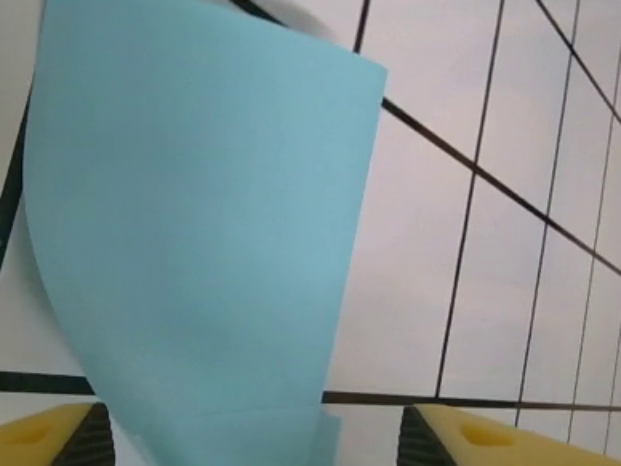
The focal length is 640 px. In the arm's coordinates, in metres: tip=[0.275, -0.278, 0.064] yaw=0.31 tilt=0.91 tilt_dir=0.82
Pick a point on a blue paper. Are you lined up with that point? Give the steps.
Blue paper: at (202, 133)
Where the gripper would land if it went straight down: (52, 355)
Gap right in the picture ≈ 0.039 m
Gap up in the picture ≈ 0.046 m
Picture right, in the arm's axes = (cos(yaw), sin(yaw)) = (cos(0.31), sin(0.31)) = (0.952, 0.305)
Picture up, in the arm's axes = (-sin(yaw), cos(yaw)) = (-0.305, 0.952)
Move = gap right × picture right + gap up × picture up = 0.039 × (0.952, 0.305) + 0.046 × (-0.305, 0.952) = (0.023, 0.056) m
Goal = tip + move = (0.275, -0.278) + (0.023, 0.056) = (0.298, -0.222) m
Length of the move = √(0.023² + 0.056²) = 0.061 m
Lined up (within 0.02 m)? 0.061 ≥ 0.02, so no
